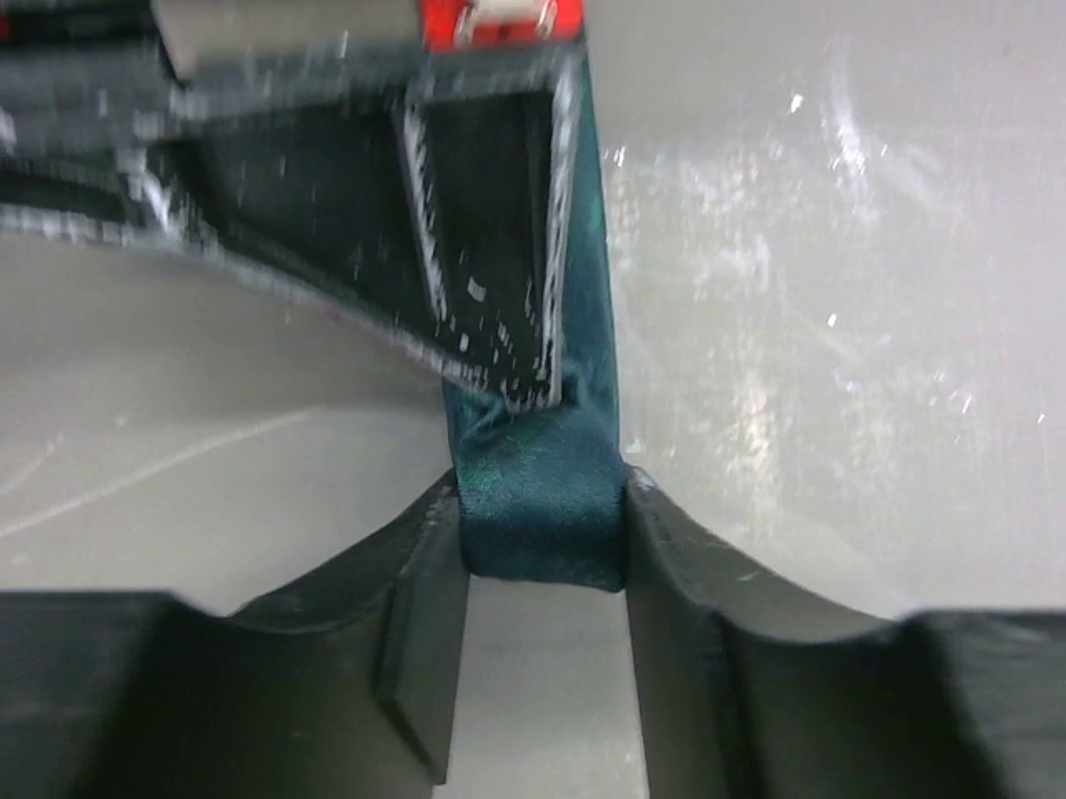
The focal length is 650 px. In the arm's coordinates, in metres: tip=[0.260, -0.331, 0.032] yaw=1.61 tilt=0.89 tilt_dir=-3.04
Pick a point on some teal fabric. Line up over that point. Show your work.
Teal fabric: pixel (542, 475)
Going straight down, the gripper lands at: (545, 484)
Error right in the image ≈ 0.000 m
Error up in the image ≈ 0.003 m
Image right, in the arm's axes = (cos(yaw), sin(yaw)) = (cos(1.61), sin(1.61)) = (-0.039, 0.999)
Image up, in the arm's axes = (-sin(yaw), cos(yaw)) = (-0.999, -0.039)
Move = error right · image right + error up · image up = 0.000 · (-0.039, 0.999) + 0.003 · (-0.999, -0.039) = (-0.003, 0.000) m
Goal = tip + move = (0.260, -0.331) + (-0.003, 0.000) = (0.257, -0.331) m
Length of the move = √((-0.003)² + 0.000²) = 0.003 m
Already lined up (within 0.02 m)? 0.003 < 0.02, so yes
